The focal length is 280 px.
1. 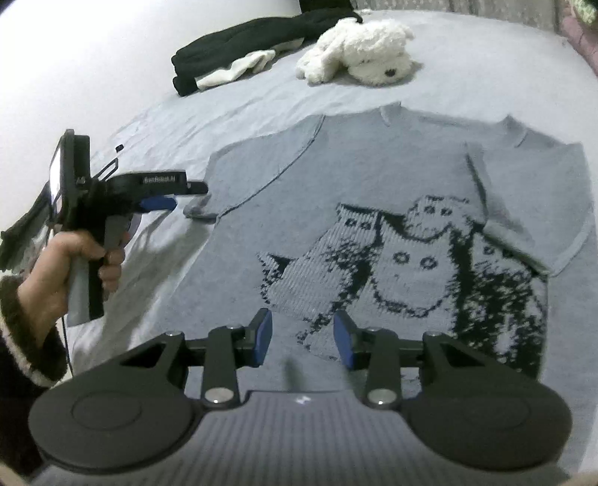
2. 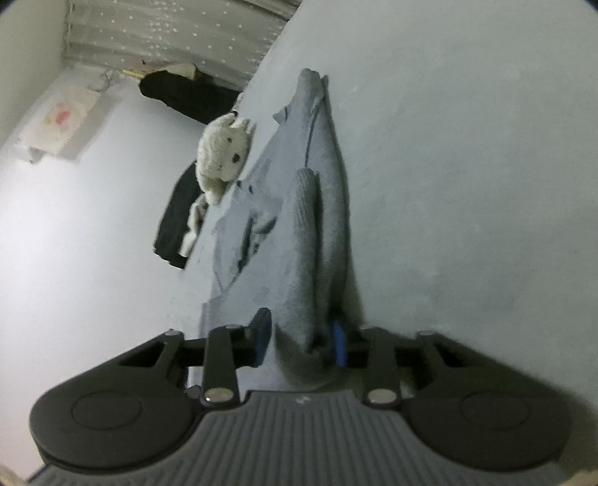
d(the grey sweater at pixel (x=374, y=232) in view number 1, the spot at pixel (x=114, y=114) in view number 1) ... 166.9 centimeters
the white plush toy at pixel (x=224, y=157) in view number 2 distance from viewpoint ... 59.0 centimeters
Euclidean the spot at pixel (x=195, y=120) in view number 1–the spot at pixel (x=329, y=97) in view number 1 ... 32.0 centimeters
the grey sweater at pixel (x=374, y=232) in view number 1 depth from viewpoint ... 22.6 centimeters
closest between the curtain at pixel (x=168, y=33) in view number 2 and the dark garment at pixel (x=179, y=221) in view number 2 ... the dark garment
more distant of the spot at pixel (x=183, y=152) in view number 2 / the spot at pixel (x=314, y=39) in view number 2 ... the spot at pixel (x=183, y=152) in view number 2
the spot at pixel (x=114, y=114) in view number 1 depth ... 118.9 centimeters
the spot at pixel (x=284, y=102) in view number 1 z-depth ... 45.2 centimeters
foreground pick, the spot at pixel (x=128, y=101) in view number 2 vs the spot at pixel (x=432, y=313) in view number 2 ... the spot at pixel (x=432, y=313) in view number 2
